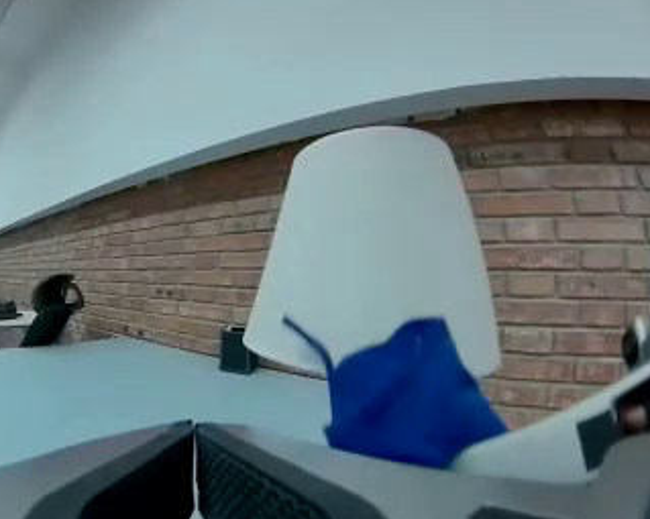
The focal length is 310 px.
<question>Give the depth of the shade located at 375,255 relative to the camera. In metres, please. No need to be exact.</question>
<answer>0.21m</answer>
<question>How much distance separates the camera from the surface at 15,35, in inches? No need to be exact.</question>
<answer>54in</answer>
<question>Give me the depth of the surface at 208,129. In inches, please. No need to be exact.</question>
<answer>35in</answer>
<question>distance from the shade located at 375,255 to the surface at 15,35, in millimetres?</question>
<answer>3368mm</answer>
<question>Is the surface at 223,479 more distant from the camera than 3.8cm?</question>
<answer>yes</answer>
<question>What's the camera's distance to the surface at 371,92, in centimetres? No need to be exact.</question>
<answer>73cm</answer>
